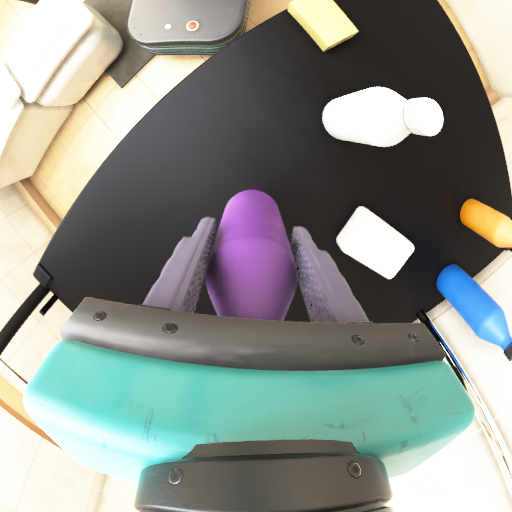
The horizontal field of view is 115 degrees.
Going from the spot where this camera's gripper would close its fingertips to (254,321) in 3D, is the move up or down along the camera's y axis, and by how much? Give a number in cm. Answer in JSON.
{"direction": "down", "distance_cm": 3.7}

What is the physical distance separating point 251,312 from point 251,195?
0.514 ft

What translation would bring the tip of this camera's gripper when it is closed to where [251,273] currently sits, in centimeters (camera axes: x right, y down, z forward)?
(0.0, 2.6, -6.8)

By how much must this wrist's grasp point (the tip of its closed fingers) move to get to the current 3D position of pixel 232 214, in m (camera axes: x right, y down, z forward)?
(-0.018, -0.018, 0.005)

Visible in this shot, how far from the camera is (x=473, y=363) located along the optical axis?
14.00 inches

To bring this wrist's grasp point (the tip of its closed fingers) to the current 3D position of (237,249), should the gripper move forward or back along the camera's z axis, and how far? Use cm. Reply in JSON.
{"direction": "back", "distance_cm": 5.5}

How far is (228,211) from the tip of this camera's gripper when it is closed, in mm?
42

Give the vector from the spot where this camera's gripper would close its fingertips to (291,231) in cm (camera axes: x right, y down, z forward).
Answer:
(6.3, -2.5, 22.2)

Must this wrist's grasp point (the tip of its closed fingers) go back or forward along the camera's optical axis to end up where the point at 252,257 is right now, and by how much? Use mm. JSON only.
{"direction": "back", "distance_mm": 60}

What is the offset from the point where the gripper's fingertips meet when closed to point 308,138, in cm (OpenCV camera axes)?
(8.2, -16.3, 14.8)

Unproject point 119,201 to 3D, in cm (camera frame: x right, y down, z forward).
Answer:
(-24.1, -9.6, 39.8)

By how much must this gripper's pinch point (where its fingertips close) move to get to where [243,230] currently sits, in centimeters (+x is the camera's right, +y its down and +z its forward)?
(-0.6, -0.1, -3.7)

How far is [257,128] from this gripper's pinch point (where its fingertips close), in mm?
225

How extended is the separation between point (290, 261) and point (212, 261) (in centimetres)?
5.0

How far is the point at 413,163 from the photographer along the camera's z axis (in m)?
0.367

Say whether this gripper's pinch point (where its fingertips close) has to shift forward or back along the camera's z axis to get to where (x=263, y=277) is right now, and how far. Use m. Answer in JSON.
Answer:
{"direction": "back", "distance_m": 0.068}

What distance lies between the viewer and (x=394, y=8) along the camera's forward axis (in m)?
0.233

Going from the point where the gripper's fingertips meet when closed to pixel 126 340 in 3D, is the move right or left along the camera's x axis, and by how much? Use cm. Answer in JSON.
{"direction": "left", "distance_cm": 3.4}

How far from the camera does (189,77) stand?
308 millimetres
